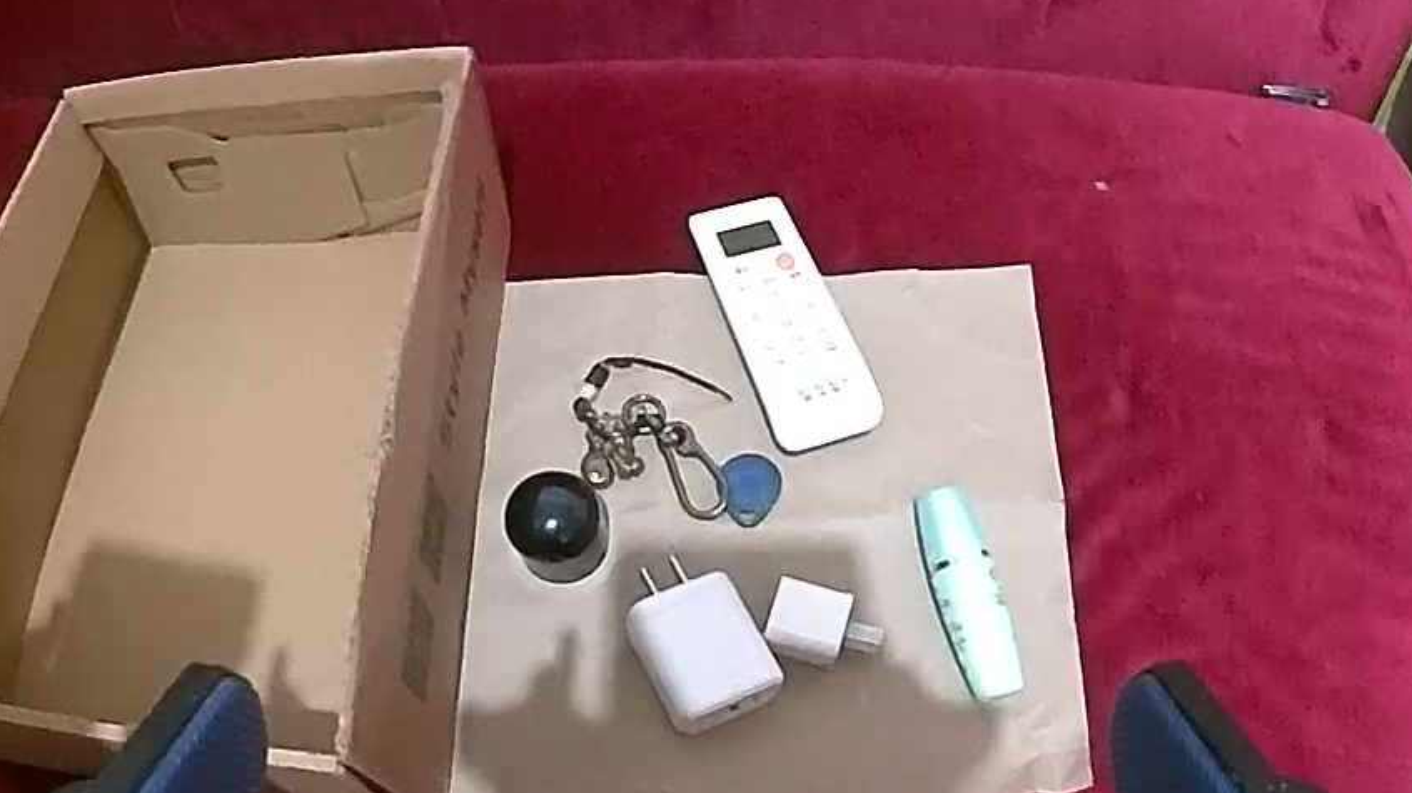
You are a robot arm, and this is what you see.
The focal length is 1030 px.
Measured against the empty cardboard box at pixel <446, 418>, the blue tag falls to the right in the image.
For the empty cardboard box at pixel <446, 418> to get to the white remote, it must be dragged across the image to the right.
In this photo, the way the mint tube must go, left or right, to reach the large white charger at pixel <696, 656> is left.
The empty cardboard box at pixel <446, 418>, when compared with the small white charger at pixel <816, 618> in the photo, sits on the left.
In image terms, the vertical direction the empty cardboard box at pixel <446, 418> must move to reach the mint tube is down.
